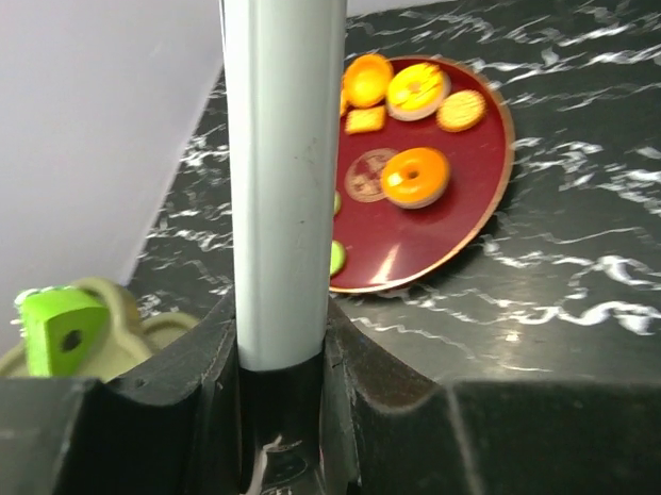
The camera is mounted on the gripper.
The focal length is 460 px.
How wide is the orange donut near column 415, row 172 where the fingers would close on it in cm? 6.9cm
